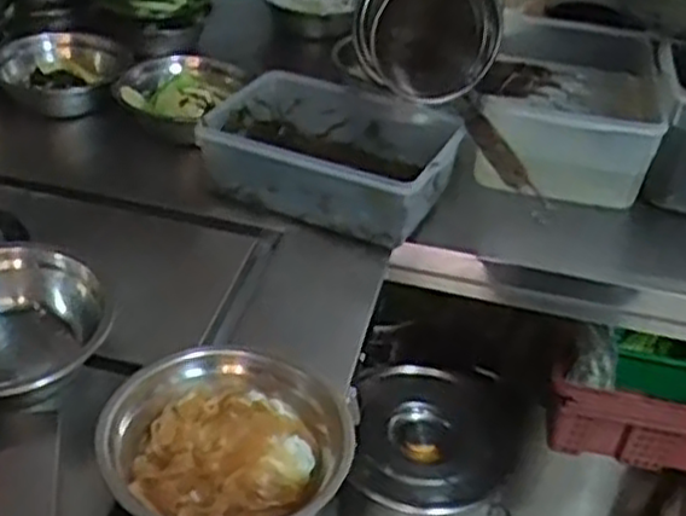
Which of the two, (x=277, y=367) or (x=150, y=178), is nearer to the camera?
(x=277, y=367)

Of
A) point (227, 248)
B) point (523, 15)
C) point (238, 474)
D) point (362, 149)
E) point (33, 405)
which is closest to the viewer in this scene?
point (238, 474)

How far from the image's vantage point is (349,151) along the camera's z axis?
3.618 feet

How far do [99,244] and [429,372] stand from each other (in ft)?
2.279

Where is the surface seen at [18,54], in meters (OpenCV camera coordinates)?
(-0.436, -0.273, 1.153)

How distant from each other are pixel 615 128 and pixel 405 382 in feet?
2.121

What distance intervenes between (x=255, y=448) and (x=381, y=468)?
26.43 inches

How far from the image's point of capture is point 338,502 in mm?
1458

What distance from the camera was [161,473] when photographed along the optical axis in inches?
26.32

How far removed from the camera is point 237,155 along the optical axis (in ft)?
3.168

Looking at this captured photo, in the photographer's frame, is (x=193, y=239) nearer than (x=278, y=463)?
No

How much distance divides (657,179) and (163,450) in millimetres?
677

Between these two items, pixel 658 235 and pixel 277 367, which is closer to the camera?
pixel 277 367

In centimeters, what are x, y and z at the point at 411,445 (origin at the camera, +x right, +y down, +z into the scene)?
(11.0, 30.2, 139.8)

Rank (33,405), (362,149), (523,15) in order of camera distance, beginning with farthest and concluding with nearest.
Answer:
(523,15), (362,149), (33,405)

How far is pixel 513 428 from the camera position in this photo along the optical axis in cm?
150.4

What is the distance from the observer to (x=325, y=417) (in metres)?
0.704

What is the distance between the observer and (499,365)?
1.454 m

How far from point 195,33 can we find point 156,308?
0.482 m

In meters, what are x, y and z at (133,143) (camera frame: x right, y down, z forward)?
(-0.295, -0.162, 1.213)

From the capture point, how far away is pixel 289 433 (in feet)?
2.324

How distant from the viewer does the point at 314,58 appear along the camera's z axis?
53.81 inches

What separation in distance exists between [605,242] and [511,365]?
44.2cm
